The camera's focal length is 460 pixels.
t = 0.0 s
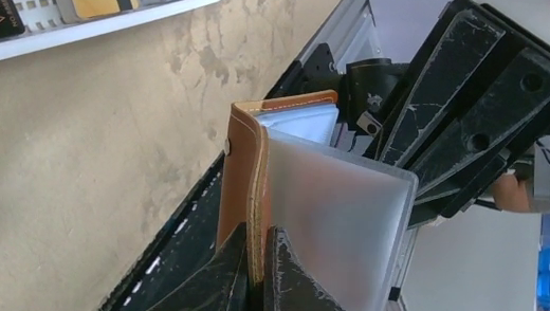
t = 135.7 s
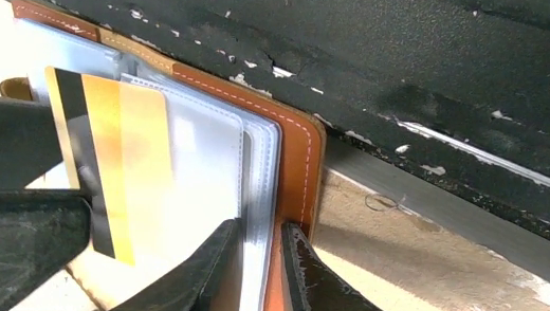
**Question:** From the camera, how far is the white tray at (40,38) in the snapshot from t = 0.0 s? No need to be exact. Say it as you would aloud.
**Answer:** Two hundred seventy-five millimetres.

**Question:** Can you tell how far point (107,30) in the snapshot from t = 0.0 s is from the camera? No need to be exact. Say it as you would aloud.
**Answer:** Three hundred thirteen millimetres.

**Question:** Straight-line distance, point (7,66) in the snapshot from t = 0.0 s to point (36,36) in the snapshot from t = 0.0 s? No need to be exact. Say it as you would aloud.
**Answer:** Forty-three millimetres.

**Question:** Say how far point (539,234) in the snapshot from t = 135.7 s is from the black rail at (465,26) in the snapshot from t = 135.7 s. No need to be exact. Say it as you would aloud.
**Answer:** Fifty-one millimetres.

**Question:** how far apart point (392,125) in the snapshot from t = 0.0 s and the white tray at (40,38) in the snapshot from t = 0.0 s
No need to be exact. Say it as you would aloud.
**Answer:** Two hundred thirteen millimetres.

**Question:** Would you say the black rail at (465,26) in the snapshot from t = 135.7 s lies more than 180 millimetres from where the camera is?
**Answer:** No.

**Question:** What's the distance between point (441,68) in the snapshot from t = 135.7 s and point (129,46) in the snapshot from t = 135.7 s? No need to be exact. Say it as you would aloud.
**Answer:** One hundred nine millimetres.

